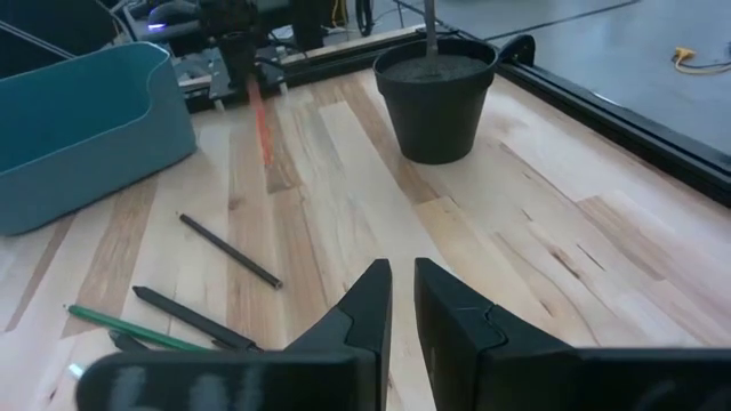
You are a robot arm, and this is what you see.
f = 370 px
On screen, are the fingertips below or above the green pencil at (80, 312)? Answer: above
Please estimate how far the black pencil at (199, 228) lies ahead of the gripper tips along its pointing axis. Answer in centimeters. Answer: 23.9 centimeters
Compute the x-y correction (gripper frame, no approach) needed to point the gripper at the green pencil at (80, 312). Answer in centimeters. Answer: left: 24.6 centimeters; down: 13.1 centimeters
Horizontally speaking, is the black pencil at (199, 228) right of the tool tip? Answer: no
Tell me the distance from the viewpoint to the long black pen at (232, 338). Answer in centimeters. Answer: 26.1 centimeters
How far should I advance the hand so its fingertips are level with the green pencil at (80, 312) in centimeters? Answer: 15.7 centimeters
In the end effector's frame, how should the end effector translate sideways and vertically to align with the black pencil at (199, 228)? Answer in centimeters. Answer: left: 17.6 centimeters; down: 9.2 centimeters
